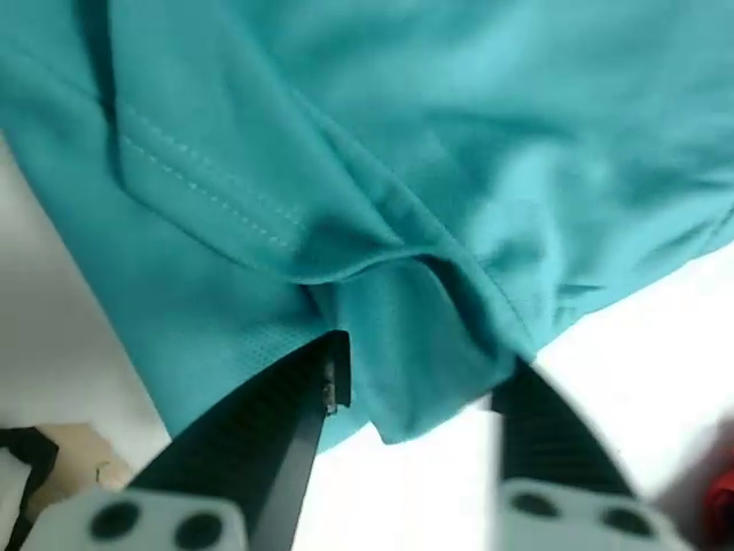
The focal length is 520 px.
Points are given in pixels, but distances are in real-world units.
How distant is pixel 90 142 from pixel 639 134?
14.1cm

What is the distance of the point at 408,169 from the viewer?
0.135 m

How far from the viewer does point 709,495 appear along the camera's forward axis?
18.6 cm

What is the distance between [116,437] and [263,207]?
0.078 meters

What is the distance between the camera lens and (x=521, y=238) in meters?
0.141

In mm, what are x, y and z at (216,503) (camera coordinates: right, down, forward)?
(-21, 34, 75)

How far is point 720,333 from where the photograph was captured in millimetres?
176

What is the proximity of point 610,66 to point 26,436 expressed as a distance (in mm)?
184

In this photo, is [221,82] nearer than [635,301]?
Yes

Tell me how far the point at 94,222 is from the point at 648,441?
18.9 centimetres

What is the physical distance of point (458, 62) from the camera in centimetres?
12.9

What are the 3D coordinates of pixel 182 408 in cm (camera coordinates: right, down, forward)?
(-4.7, 3.7, 13.9)

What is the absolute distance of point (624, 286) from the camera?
0.509 feet

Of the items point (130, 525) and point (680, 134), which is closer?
point (130, 525)

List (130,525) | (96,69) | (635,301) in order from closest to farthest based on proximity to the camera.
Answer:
1. (130,525)
2. (96,69)
3. (635,301)

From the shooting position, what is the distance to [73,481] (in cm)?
14.2

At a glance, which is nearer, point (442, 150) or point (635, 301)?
point (442, 150)

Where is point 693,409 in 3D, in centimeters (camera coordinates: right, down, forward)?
(11.6, 4.9, 18.3)

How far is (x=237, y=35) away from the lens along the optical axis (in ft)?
0.390

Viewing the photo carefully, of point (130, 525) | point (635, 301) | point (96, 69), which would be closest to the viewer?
point (130, 525)

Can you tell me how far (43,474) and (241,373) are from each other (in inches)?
2.35

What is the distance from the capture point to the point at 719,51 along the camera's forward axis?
0.139 metres

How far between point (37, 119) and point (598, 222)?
0.143m
